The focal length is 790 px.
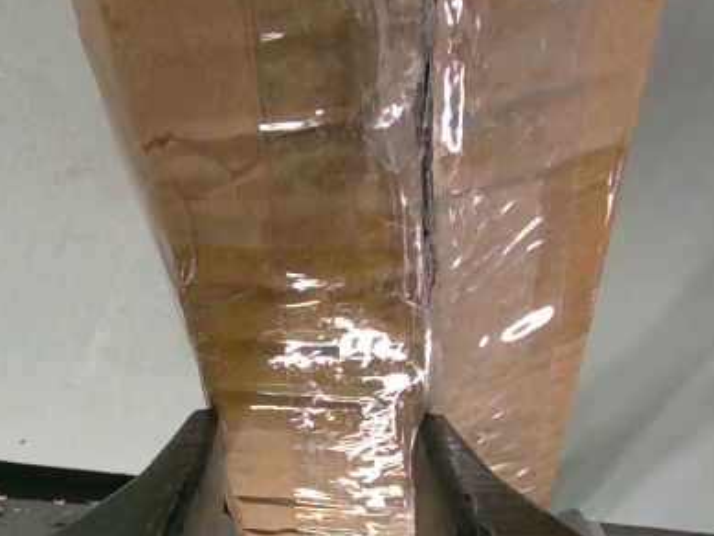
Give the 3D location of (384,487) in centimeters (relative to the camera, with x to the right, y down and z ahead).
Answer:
(0.5, 4.4, 15.4)

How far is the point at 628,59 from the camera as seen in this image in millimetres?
118

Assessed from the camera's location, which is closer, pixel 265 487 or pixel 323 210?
pixel 323 210

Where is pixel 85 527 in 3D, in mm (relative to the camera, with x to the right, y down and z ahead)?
(-32, 31, 90)

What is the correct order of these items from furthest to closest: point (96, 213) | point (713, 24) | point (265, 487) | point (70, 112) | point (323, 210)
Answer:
point (713, 24)
point (96, 213)
point (70, 112)
point (265, 487)
point (323, 210)

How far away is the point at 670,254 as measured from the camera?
0.431 meters

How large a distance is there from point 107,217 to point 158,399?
10.0 cm

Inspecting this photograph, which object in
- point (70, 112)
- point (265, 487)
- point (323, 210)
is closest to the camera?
point (323, 210)

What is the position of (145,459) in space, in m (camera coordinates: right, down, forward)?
(-0.103, 0.094, 0.376)

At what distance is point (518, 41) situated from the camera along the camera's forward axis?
10.9cm

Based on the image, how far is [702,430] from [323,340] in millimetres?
516

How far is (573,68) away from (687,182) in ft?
1.037

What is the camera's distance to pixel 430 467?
115 mm

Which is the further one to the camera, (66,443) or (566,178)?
(66,443)

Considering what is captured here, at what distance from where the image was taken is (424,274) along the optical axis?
0.410 feet

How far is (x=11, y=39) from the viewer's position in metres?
0.248

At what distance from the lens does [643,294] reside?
0.442 meters

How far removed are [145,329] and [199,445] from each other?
0.724ft

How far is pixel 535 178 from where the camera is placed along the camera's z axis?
4.85 inches

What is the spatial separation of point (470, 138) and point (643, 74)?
1.16 inches

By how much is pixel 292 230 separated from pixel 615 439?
0.467 meters

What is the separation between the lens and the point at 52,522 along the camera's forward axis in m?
0.375
